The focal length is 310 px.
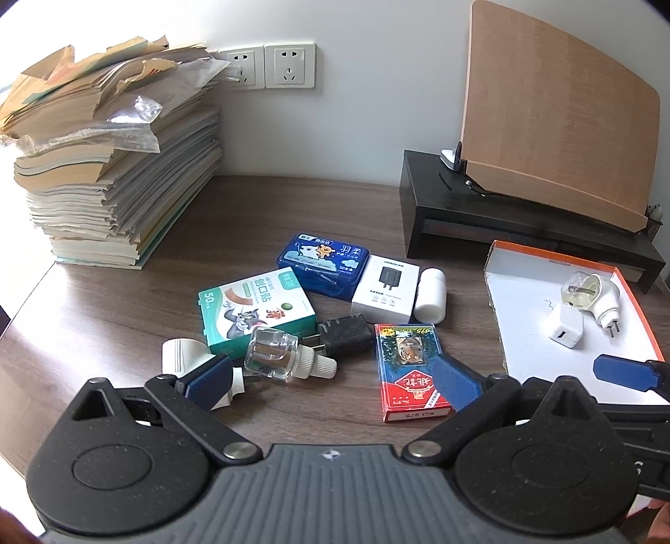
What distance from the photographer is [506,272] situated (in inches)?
14.10

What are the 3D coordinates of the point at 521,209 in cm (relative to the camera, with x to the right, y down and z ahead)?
(24.7, -9.9, 34.8)

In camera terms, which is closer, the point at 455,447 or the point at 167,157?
the point at 455,447

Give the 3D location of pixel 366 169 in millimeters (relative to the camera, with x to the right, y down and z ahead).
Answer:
(59, -206, 524)

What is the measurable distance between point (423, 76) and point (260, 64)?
26.4 cm

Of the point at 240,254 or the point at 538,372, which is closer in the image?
the point at 538,372

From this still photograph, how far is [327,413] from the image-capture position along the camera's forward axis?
238 millimetres

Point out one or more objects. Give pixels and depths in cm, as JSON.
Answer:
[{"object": "green plaster box", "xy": [256, 312], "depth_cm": 27.2}, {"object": "white charger box", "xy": [386, 289], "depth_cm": 30.6}, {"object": "wooden board", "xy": [557, 109], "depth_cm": 29.3}, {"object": "white bottle", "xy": [430, 295], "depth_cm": 29.7}, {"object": "red card pack", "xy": [413, 373], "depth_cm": 24.6}, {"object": "black plug adapter", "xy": [344, 337], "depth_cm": 26.9}]

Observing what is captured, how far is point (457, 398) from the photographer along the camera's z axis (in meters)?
0.11

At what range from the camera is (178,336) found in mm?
284

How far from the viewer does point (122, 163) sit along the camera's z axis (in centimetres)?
28.1

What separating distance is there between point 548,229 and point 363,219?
0.26 meters

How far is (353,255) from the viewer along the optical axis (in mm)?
333

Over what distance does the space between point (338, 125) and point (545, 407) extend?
51.2cm

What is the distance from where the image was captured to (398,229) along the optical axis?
430 millimetres

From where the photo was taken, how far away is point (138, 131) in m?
0.21

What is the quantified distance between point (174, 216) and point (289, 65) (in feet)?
1.00

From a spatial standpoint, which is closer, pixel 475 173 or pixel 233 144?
pixel 475 173
